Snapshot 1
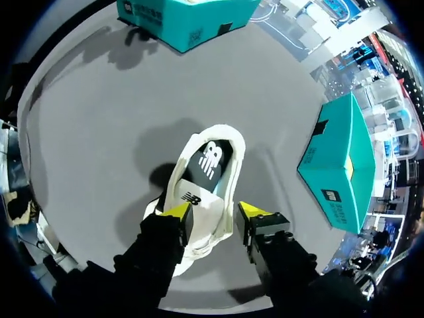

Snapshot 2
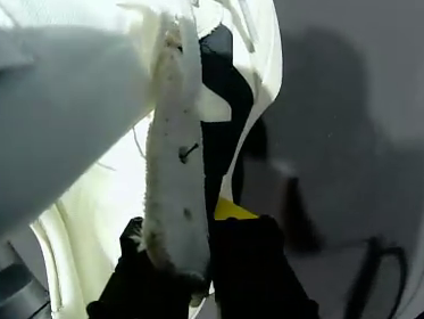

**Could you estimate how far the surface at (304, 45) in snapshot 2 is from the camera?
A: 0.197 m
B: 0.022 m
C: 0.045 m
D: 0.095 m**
A

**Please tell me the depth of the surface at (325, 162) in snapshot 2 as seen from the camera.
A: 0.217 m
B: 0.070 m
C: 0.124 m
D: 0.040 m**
A

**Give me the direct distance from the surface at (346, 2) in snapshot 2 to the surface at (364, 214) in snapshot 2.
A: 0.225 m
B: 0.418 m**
A

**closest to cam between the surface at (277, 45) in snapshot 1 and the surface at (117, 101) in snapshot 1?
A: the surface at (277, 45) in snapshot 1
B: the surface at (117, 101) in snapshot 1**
B

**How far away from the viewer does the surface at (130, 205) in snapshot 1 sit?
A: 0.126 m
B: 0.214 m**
B

